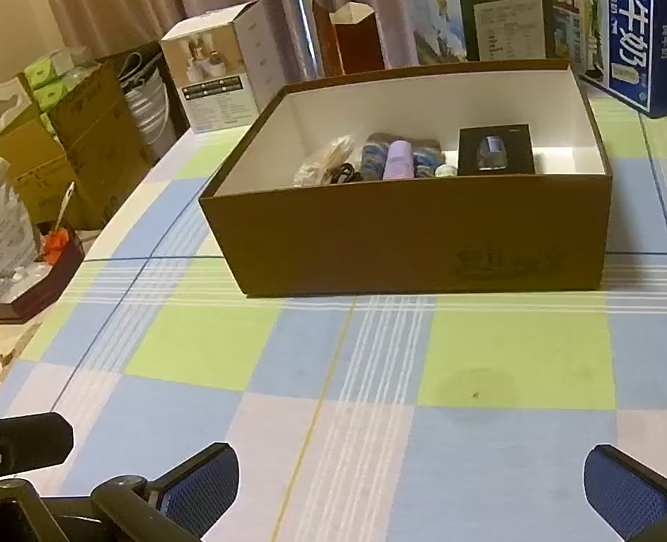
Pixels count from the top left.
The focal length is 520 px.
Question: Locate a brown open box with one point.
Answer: (x=414, y=236)

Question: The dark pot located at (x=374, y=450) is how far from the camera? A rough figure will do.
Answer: I can't spot any dark pot.

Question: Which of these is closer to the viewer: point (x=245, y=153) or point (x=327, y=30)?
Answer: Point (x=245, y=153).

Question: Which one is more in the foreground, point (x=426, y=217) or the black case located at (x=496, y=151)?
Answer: Point (x=426, y=217).

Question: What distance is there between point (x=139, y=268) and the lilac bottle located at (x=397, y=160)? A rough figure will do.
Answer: 331 millimetres.

